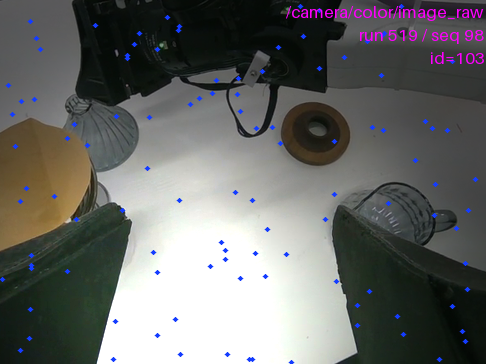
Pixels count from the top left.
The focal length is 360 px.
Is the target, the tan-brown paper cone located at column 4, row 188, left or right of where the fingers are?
Left
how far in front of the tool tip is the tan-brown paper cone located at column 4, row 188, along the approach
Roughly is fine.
About 8 centimetres
